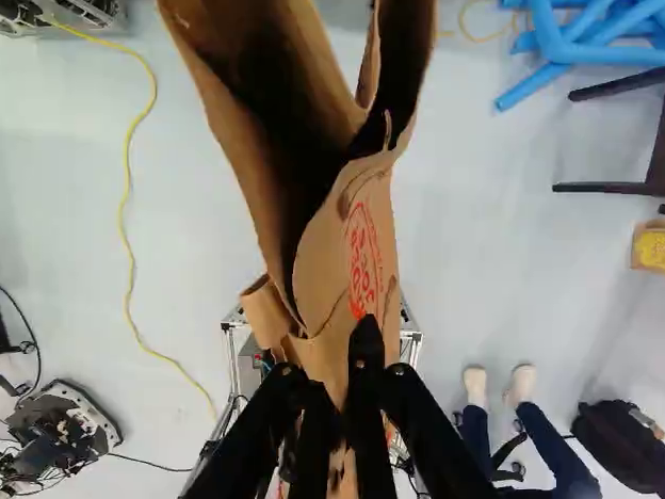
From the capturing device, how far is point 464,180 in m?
1.10

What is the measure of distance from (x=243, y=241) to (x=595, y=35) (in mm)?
1546

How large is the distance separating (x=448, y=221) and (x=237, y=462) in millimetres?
1225

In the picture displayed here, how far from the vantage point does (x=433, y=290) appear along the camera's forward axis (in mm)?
1246

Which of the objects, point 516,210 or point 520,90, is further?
point 516,210

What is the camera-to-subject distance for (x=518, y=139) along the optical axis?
104.7cm

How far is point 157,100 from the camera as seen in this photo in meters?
1.08

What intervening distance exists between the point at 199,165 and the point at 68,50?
0.67 meters

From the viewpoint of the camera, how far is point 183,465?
1.62 metres

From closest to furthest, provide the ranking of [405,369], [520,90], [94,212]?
[405,369]
[520,90]
[94,212]

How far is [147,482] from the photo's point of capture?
1.68m

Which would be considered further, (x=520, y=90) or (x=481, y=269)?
(x=481, y=269)

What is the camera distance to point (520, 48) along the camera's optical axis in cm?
94.5

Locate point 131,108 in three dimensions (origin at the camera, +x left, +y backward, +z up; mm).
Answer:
(829, -1087, 582)

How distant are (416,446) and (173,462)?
90.63 inches

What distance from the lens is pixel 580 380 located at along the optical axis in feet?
4.34

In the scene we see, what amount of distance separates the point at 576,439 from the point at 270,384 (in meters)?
2.33

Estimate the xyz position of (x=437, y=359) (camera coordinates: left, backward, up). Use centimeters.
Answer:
(-57.8, -134.5, -60.9)

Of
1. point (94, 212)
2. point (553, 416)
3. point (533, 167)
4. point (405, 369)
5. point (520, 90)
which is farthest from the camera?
point (553, 416)

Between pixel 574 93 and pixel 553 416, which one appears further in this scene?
pixel 553 416

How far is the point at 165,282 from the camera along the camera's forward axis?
1293 mm

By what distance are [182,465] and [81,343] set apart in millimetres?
1021

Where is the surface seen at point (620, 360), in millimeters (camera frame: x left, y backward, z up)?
(-1626, -1284, -626)
